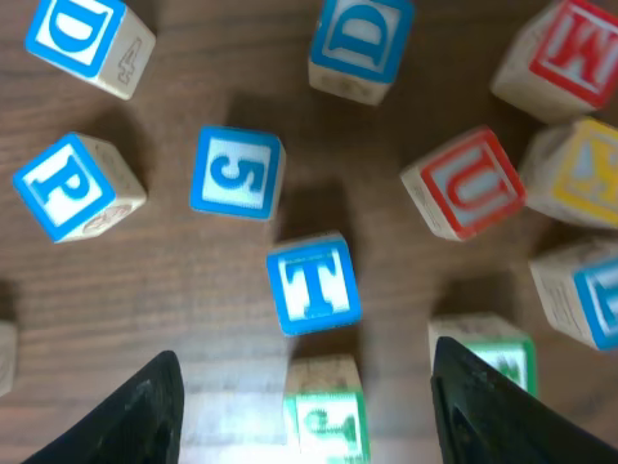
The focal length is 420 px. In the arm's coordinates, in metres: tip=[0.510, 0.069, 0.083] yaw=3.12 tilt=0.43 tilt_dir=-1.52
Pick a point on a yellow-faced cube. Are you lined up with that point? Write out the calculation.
Yellow-faced cube: at (589, 166)
Going straight down, the gripper lands at: (302, 327)
Offset right in the image ≈ 0.101 m
Offset up in the image ≈ 0.058 m
Image right, in the arm's axes = (cos(yaw), sin(yaw)) = (cos(3.12), sin(3.12)) = (-1.000, 0.022)
Image up, in the arm's axes = (-sin(yaw), cos(yaw)) = (-0.022, -1.000)
Move = offset right × image right + offset up × image up = 0.101 × (-1.000, 0.022) + 0.058 × (-0.022, -1.000) = (-0.102, -0.056) m
Goal = tip + move = (0.510, 0.069) + (-0.102, -0.056) = (0.408, 0.013) m
Length of the move = √((-0.102)² + (-0.056)²) = 0.116 m
Lined up (within 0.02 m)? 0.116 ≥ 0.02, so no
